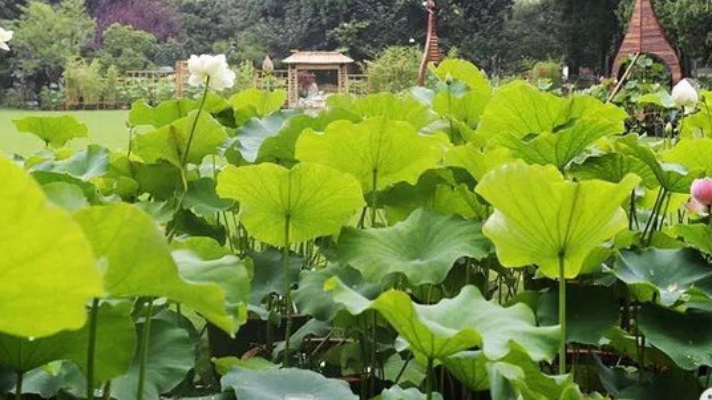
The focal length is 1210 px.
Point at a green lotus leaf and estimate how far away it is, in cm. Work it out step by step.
Location: (454, 322)
Edges: (324, 287), (558, 343)
Size in the image = sqrt((558 - 324)**2 + (343 - 287)**2) = 241 px
Physical size ~ 50.3 cm
Depth = focal length * physical size / size in the image = 1210 * 50.3 / 241 = 252.5 cm
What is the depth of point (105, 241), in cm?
244.9
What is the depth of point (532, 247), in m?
2.568
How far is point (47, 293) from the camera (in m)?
2.392
